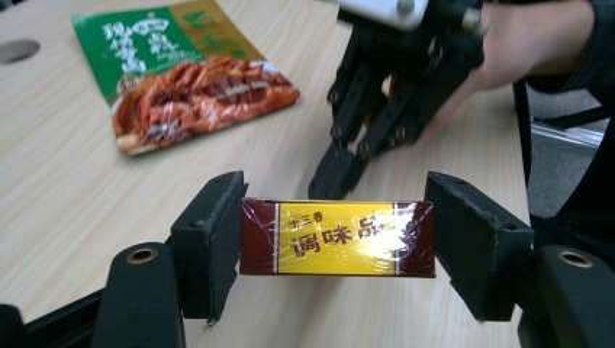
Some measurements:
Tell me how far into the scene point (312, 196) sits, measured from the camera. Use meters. The depth is 0.200 meters.
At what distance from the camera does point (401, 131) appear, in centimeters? 17.3 centimeters from the camera.
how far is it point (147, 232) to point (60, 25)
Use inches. Roughly 12.5 inches in a straight line.
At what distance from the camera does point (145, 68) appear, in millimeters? The camera is 306 millimeters from point (145, 68).
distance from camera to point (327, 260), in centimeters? Maybe 8.4 centimeters.
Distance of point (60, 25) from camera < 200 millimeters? No.
